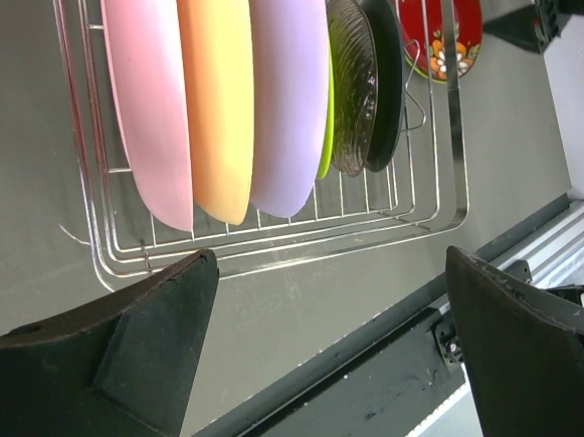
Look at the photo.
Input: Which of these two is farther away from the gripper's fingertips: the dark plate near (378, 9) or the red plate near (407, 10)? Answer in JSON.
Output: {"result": "red plate"}
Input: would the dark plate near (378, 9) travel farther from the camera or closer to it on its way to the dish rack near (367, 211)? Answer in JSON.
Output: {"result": "farther"}
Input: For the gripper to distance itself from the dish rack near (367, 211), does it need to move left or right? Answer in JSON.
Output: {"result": "left"}
